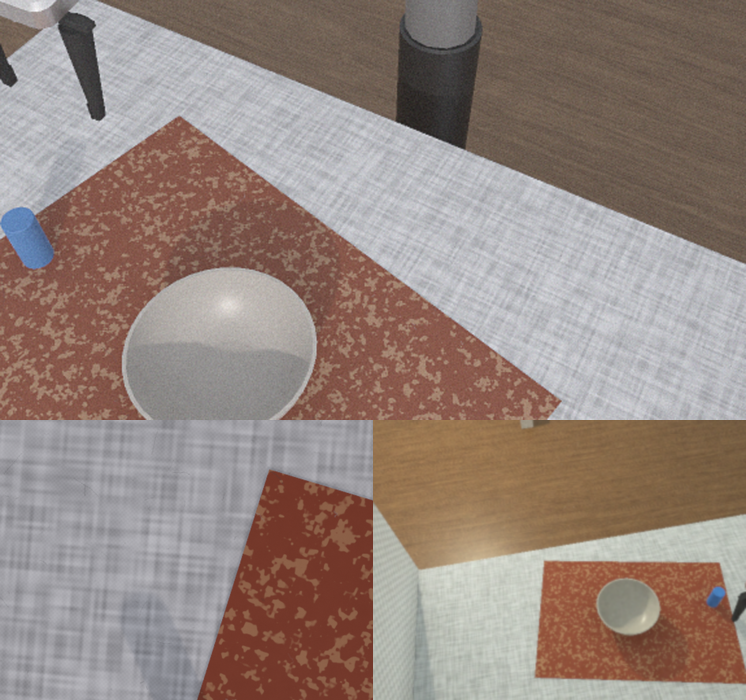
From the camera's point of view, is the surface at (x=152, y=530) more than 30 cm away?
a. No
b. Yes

a. No

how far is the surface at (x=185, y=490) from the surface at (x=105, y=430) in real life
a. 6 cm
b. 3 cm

a. 6 cm

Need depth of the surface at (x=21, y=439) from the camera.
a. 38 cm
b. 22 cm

b. 22 cm

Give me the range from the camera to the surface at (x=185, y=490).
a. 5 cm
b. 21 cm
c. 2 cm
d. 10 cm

b. 21 cm

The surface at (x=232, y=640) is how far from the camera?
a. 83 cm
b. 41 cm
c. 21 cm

c. 21 cm

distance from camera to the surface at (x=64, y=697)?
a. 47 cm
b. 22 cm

b. 22 cm

